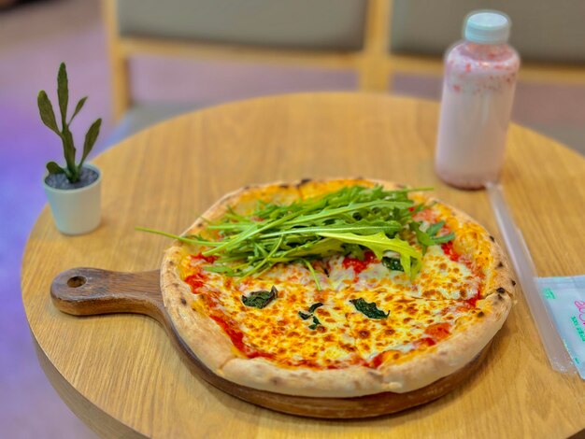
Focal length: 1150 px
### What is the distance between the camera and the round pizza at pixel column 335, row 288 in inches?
~33 inches.

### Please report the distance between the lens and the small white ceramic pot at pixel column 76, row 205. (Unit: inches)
~36 inches.

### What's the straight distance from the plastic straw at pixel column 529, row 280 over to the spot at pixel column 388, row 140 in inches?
~10 inches.

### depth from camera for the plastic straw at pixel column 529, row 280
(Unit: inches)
~34 inches.

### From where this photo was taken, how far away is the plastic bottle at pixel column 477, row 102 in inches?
~38 inches.

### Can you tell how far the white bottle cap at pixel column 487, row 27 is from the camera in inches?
~36 inches.

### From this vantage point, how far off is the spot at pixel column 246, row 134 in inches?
~43 inches.

